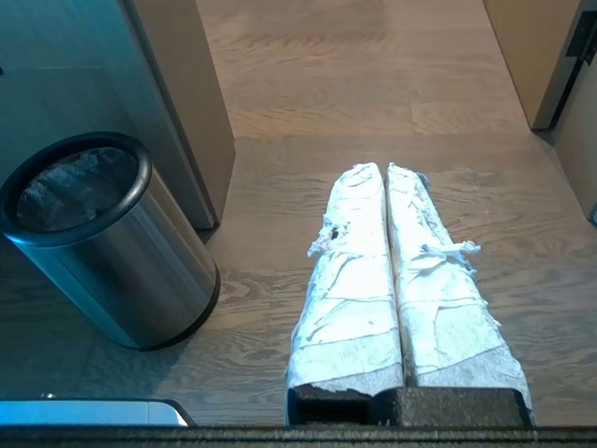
1. Could a parallel gripper set to 5.4 inches close around the steel bin? Answer yes or no.
No
2. the depth at the trash bag? Report lengths in inches. Leave out the unit.
27.1
3. what length is the steel bin
Report lengths in inches. Leave out the unit.
15.3
